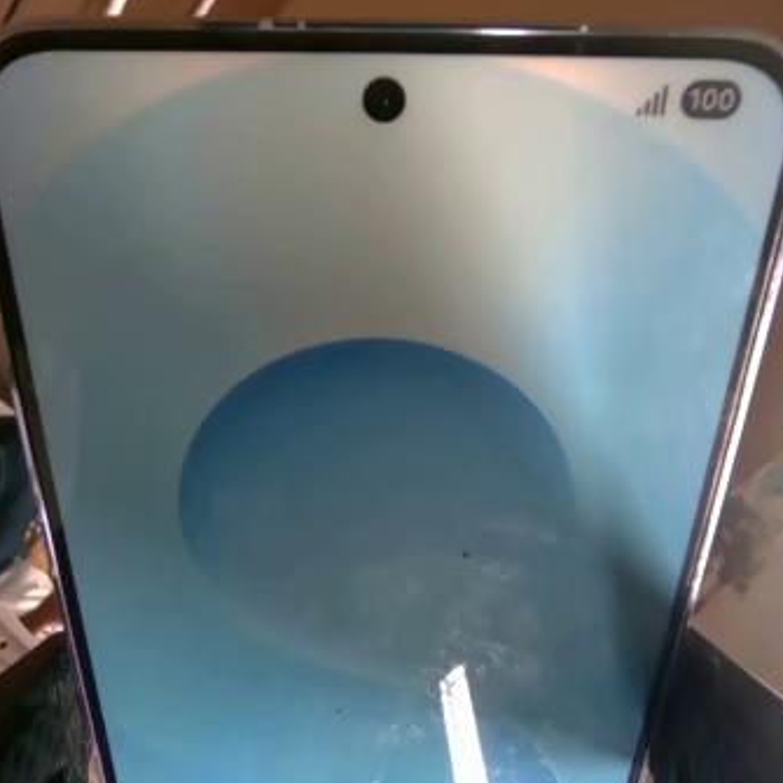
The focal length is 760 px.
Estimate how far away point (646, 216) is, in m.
0.072
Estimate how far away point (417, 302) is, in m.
0.077
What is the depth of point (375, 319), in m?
0.077
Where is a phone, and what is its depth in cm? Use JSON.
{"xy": [386, 253], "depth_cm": 7.4}
